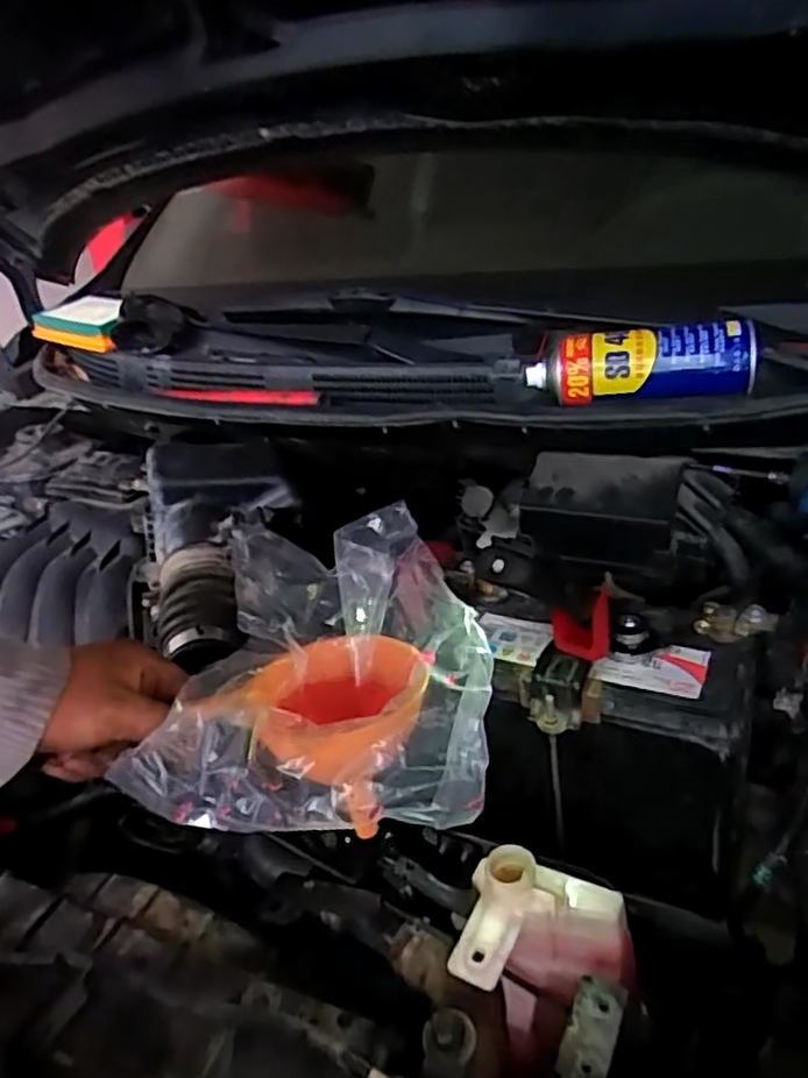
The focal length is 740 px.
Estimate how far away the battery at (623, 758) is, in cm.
59.3
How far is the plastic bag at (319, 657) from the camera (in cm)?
43.6
